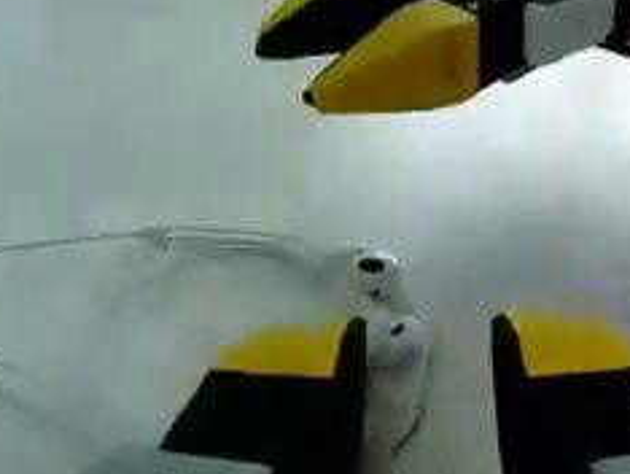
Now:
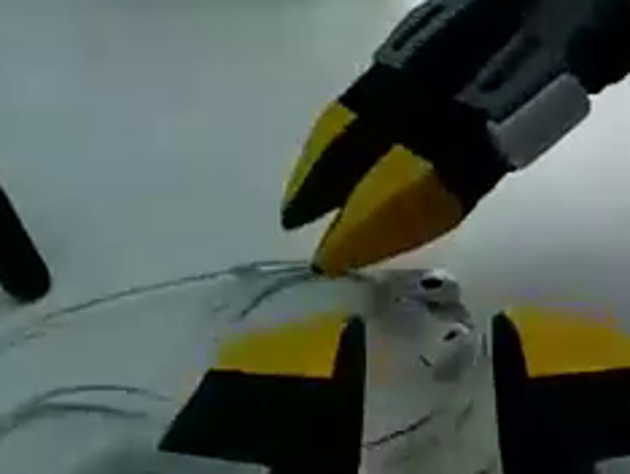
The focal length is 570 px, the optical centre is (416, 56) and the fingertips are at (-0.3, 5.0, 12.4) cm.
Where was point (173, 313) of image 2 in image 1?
[71, 276]
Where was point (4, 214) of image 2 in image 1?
out of view
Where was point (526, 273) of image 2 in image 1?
[477, 259]
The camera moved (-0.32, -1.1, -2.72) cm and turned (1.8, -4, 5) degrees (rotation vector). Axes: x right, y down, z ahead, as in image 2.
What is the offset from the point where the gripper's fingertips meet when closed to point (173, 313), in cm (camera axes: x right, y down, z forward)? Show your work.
Match in image 1: (71, 276)
Lens distortion: too large to triangulate
Depth ≈ 16.1 cm
Right of the camera ≈ -8.0 cm
Down from the camera ≈ 8.4 cm
From the fingertips = (right, down, depth) - fingertips = (-8.0, 8.4, 16.1) - (-0.3, 5.0, 12.4) = (-7.7, 3.4, 3.7) cm
Is that point where the fingertips would close? no
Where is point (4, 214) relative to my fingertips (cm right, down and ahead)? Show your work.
Match in image 1: out of view, so can't triangulate
Depth ≈ 16.6 cm
Right of the camera ≈ -15.5 cm
Down from the camera ≈ 5.9 cm
From the fingertips = (right, down, depth) - fingertips = (-15.5, 5.9, 16.6) - (-0.3, 5.0, 12.4) = (-15.2, 0.9, 4.2) cm
Is that point where the fingertips would close? no
